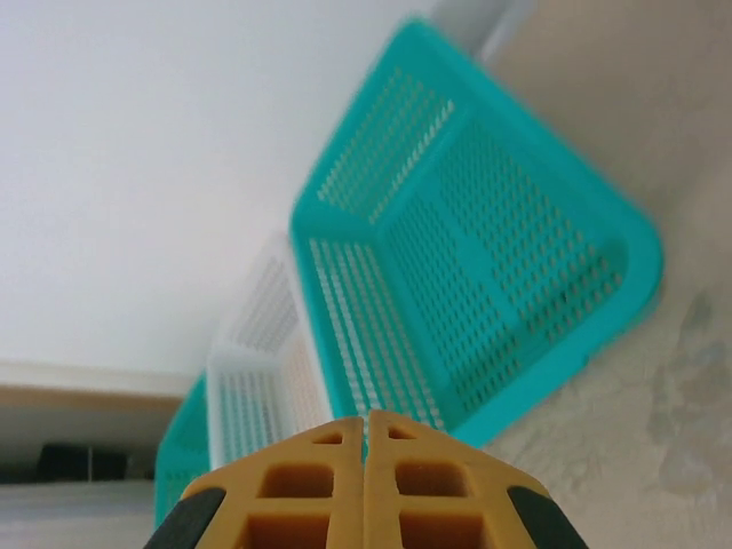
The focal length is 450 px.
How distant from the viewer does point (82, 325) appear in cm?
68.9

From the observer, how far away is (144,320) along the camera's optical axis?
2.358 ft

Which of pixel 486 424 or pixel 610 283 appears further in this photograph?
pixel 610 283

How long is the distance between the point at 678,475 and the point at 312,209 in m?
0.408

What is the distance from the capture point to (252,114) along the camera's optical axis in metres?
0.523

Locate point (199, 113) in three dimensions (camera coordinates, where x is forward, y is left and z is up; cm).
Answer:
(50.6, 18.5, 17.8)

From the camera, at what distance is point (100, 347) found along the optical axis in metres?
0.736

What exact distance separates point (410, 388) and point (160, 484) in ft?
1.908

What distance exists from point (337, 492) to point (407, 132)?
0.460m

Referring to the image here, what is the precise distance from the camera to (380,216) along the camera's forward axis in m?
0.544

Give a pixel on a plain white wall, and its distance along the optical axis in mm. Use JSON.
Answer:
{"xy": [172, 160], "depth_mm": 536}

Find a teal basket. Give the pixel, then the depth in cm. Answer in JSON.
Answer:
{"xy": [606, 257], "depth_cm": 31.3}

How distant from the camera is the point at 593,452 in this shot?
298mm

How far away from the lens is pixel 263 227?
0.646 m

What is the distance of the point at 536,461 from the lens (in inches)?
12.96

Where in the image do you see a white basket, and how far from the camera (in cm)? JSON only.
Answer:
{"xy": [257, 343], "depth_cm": 67.8}

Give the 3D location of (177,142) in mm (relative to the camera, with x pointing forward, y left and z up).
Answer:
(523, 216, 151)

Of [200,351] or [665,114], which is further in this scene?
[200,351]

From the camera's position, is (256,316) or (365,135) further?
(256,316)

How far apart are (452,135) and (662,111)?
0.682ft
